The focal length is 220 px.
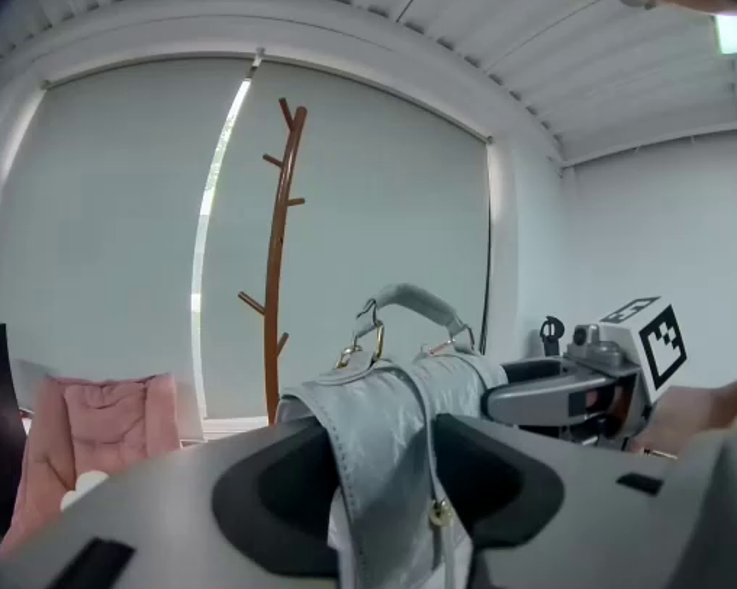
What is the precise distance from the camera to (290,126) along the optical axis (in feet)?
1.660

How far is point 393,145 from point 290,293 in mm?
1006

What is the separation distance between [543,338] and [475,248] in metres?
0.772

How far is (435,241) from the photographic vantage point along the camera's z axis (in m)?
1.238

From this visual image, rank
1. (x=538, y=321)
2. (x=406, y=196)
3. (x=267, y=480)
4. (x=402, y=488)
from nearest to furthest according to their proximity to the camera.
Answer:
(x=267, y=480) < (x=402, y=488) < (x=406, y=196) < (x=538, y=321)

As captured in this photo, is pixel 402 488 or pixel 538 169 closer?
pixel 402 488

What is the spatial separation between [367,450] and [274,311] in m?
0.470

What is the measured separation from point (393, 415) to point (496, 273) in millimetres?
1553

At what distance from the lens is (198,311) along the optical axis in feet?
2.669

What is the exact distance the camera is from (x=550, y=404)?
4.06 inches

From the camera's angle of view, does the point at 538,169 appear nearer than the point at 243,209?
No

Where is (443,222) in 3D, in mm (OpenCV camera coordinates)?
(448, -443, 1258)

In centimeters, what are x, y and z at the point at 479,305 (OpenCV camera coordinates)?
(75.2, 6.8, 137.3)

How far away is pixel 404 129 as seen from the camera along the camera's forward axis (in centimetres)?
116.9

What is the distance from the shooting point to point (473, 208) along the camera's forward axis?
1.356m

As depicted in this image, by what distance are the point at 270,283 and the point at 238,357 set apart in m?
0.585

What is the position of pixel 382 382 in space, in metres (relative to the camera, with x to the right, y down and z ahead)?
(0.007, 0.047, 0.111)

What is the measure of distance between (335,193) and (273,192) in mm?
292

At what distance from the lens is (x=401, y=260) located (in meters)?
1.155

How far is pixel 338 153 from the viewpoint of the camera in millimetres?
1031

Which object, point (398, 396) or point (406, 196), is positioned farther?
point (406, 196)

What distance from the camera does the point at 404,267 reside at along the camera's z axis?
45.70 inches

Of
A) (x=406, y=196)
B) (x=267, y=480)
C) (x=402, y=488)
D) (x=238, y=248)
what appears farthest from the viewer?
(x=406, y=196)
